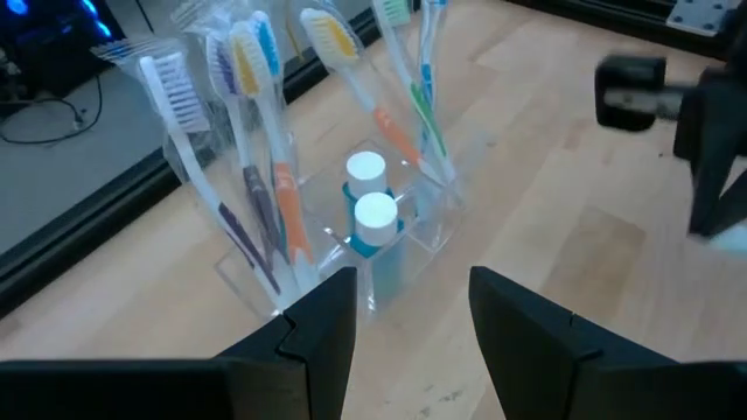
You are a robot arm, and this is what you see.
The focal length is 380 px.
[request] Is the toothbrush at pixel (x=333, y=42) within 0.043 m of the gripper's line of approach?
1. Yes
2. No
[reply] 2. No
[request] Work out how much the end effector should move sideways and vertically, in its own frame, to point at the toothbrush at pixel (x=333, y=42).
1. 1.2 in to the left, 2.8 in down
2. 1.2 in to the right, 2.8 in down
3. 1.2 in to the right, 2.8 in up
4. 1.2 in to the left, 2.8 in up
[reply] 4. 1.2 in to the left, 2.8 in up
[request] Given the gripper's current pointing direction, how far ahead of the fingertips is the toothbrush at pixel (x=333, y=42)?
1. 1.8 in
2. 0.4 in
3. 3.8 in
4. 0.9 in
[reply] 3. 3.8 in
